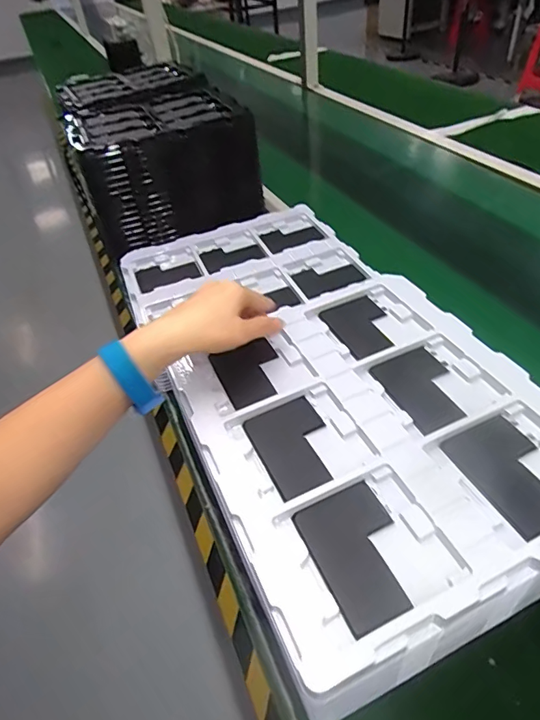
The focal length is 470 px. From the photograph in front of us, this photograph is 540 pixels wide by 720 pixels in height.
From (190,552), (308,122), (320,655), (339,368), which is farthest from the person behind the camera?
(308,122)

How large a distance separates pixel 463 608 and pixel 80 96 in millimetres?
1079

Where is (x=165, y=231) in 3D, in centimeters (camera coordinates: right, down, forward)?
(-18.2, -22.5, 81.9)

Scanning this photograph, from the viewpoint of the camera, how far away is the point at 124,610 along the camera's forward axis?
79.3 centimetres

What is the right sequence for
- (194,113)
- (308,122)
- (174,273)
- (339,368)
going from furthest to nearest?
(308,122) > (194,113) > (174,273) > (339,368)

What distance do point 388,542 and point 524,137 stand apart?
1075mm

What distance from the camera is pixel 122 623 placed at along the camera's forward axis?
769 mm

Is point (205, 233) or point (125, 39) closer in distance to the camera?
point (205, 233)

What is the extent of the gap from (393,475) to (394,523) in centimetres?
3.6

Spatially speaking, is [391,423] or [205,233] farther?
[205,233]

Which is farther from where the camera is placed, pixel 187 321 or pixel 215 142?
pixel 215 142

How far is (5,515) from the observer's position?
33.2 cm

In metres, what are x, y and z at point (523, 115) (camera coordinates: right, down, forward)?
(0.601, -0.580, 1.112)

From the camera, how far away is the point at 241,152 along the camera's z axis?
0.795 metres

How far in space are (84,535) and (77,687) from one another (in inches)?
16.09

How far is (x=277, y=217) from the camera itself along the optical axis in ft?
2.553

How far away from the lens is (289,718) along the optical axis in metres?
0.324

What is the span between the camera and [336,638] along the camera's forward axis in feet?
0.914

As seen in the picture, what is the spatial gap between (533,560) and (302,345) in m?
0.257

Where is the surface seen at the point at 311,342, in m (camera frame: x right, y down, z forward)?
(0.041, -0.018, 0.467)

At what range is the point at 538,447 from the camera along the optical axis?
36.5cm

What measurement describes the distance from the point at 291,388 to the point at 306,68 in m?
1.343

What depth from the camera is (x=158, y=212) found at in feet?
2.600
